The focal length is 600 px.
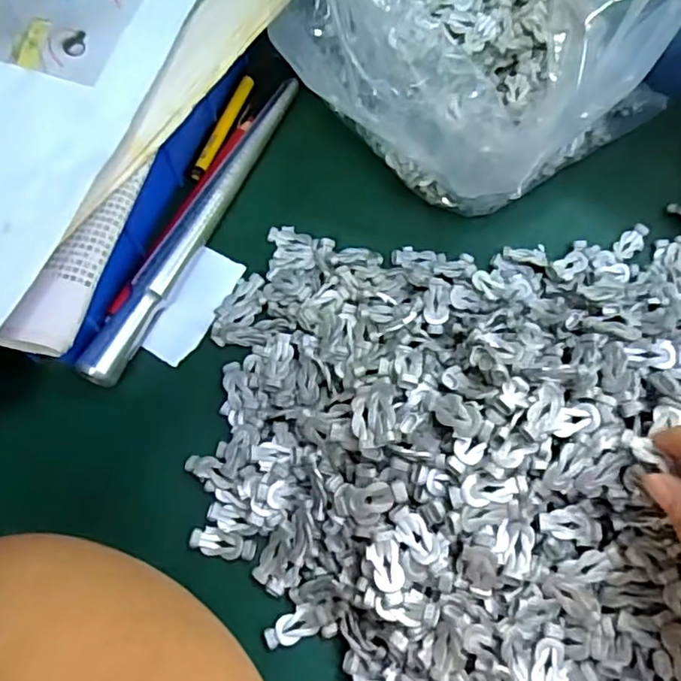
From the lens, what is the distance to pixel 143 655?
0.139m

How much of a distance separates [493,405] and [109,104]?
0.751ft

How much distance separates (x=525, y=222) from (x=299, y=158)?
16.0 cm

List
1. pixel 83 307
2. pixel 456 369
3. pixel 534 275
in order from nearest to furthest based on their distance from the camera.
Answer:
pixel 83 307 → pixel 456 369 → pixel 534 275

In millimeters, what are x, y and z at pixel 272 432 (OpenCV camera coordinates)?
(-38, 51, 331)

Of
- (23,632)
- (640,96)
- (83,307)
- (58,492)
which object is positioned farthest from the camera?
(640,96)

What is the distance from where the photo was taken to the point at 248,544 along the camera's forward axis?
0.316 metres

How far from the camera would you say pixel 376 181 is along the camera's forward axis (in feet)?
1.358

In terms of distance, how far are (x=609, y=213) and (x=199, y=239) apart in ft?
0.894

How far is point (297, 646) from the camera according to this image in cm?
30.2

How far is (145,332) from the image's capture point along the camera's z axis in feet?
1.155

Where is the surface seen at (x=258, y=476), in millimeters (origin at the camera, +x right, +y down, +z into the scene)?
(-44, 73, 319)

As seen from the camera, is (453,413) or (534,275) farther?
(534,275)

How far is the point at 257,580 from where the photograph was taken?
0.310 meters

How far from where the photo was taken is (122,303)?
356mm

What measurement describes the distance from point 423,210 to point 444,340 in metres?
0.111

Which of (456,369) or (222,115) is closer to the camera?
(456,369)

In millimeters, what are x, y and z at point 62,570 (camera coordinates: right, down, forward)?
(-81, 67, 175)

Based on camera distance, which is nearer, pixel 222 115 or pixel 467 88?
pixel 467 88

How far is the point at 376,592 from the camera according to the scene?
275 millimetres

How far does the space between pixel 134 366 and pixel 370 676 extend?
0.210 metres

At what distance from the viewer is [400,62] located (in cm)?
33.9

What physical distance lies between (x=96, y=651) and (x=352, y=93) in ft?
0.914
